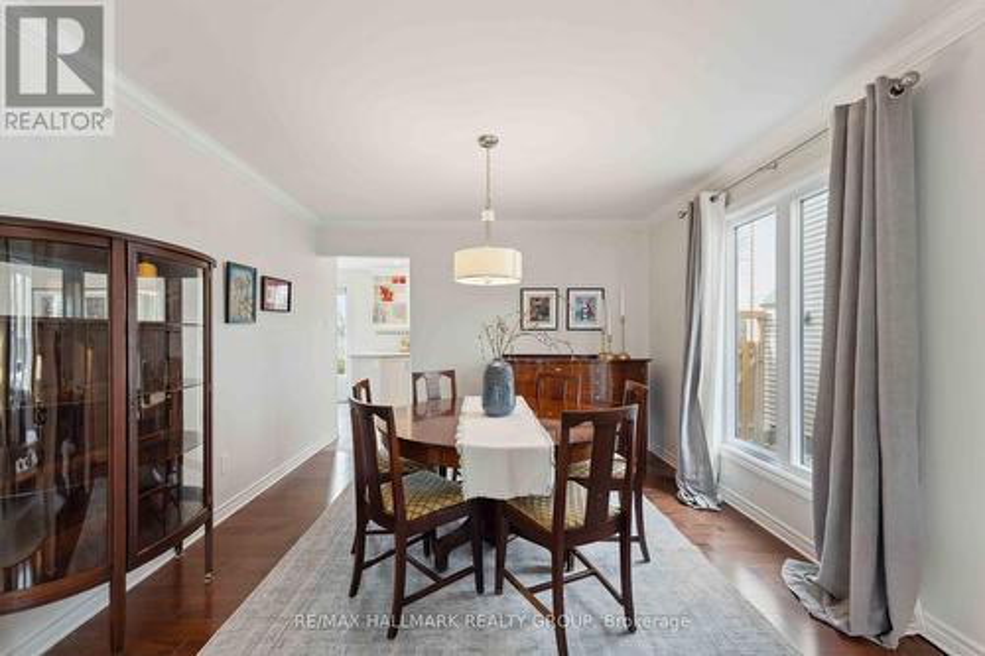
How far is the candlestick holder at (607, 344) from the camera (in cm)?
487.9
